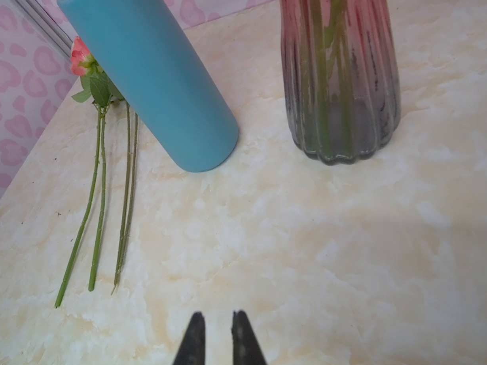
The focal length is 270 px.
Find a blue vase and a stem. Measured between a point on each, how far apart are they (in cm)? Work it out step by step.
Blue vase: pixel (114, 8), depth: about 20.3 cm
Stem: pixel (72, 259), depth: about 37.6 cm
Gap in the image plane: about 26.2 cm
Depth gap = 37.6 - 20.3 = 17.3 cm
Total distance = sqrt(gap in the image plane^2 + depth gap^2) = sqrt(26.2^2 + 17.3^2) = 31.4 cm
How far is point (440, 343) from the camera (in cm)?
18.1
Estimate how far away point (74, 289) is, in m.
0.351
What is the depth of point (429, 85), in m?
0.276
